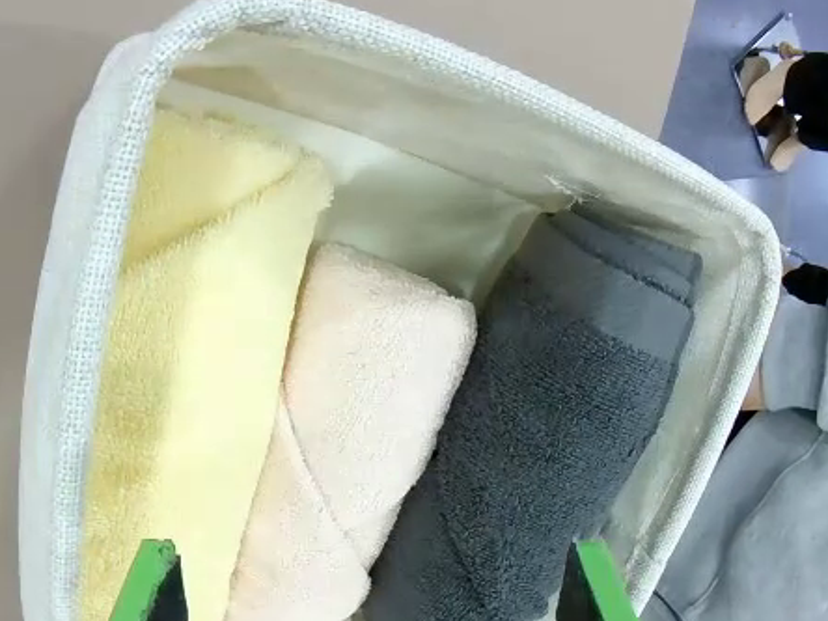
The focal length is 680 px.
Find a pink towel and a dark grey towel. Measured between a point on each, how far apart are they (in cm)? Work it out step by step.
Pink towel: at (381, 342), depth ≈ 22.9 cm
Dark grey towel: at (556, 407), depth ≈ 23.3 cm
Offset in the image plane ≈ 6.6 cm
Depth offset = 23.3 − 22.9 = 0.4 cm
Straight-line distance = √(offset in the image plane² + depth offset²) = √(6.6² + 0.4²) = 6.6 cm
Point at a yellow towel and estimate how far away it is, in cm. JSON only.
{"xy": [228, 206], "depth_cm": 18.6}
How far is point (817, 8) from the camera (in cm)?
137.1
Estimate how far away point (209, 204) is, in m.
0.184
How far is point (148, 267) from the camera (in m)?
0.183
